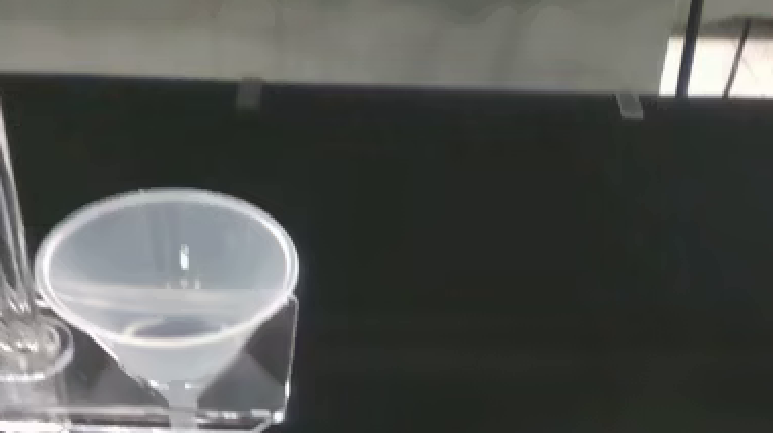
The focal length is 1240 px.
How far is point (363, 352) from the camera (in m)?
0.76
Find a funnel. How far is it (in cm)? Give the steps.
Pixel: (167, 275)
Opposite edges: (118, 361), (286, 236)
Apparent span = sqrt((286 - 118)^2 + (361 - 236)^2) = 209 px
True span ≈ 7.6 cm
Depth = focal length * true span / apparent span = 1240 * 7.6 / 209 = 45.1 cm
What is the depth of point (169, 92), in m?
0.98
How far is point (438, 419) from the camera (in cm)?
71.6
